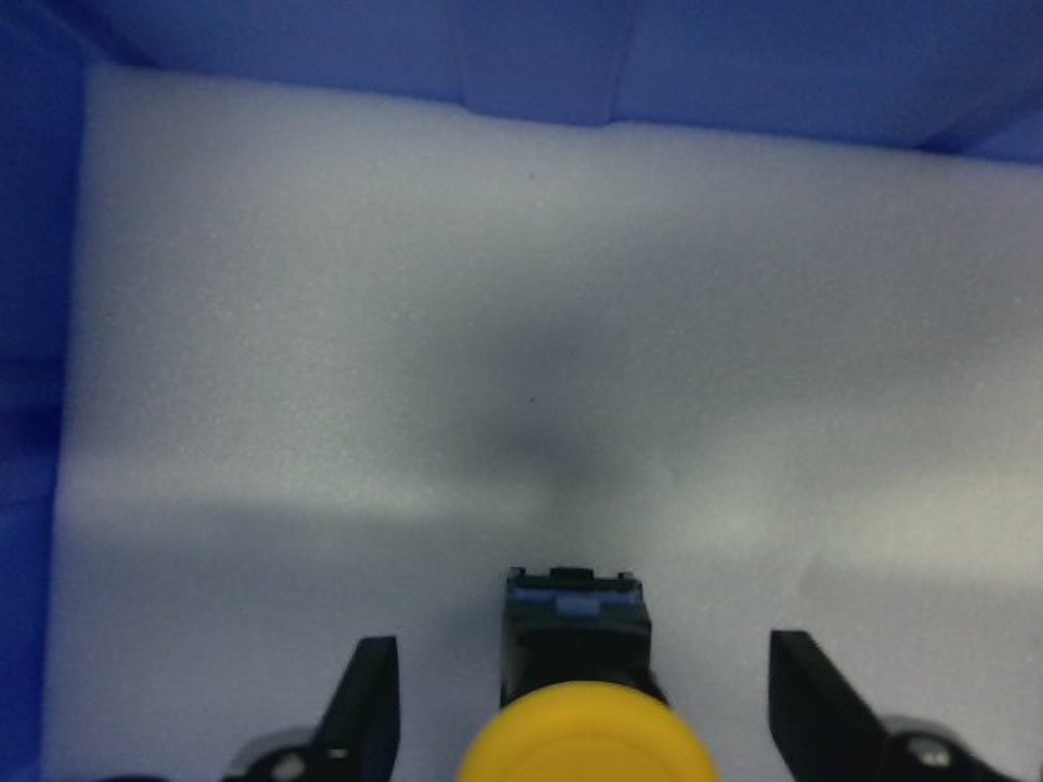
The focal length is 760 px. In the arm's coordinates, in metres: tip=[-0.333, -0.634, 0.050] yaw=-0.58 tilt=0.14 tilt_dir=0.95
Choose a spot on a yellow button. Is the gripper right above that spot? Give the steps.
Yellow button: pixel (577, 732)
Going straight down, the gripper lands at: (580, 663)
Gap right in the image ≈ -0.003 m
Gap up in the image ≈ -0.001 m
Image right, in the arm's axes = (cos(yaw), sin(yaw)) = (cos(-0.58), sin(-0.58)) = (0.836, -0.548)
Image up, in the arm's axes = (-sin(yaw), cos(yaw)) = (0.548, 0.836)
Move = gap right * image right + gap up * image up = -0.003 * (0.836, -0.548) + (-0.001) * (0.548, 0.836) = (-0.003, 0.001) m
New position = tip + move = (-0.333, -0.634) + (-0.003, 0.001) = (-0.336, -0.633) m
Length of the move = sqrt((-0.003)^2 + 0.001^2) = 0.003 m
Lined up (within 0.02 m)? 0.003 < 0.02, so yes
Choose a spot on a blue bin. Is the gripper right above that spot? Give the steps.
Blue bin: pixel (910, 74)
Going straight down, the gripper lands at: (580, 663)
Gap right in the image ≈ 0.065 m
Gap up in the image ≈ 0.116 m
Image right, in the arm's axes = (cos(yaw), sin(yaw)) = (cos(-0.58), sin(-0.58)) = (0.836, -0.548)
Image up, in the arm's axes = (-sin(yaw), cos(yaw)) = (0.548, 0.836)
Move = gap right * image right + gap up * image up = 0.065 * (0.836, -0.548) + 0.116 * (0.548, 0.836) = (0.118, 0.061) m
New position = tip + move = (-0.333, -0.634) + (0.118, 0.061) = (-0.215, -0.573) m
Length of the move = sqrt(0.118^2 + 0.061^2) = 0.133 m
Lined up (within 0.02 m)? 0.133 >= 0.02, so no
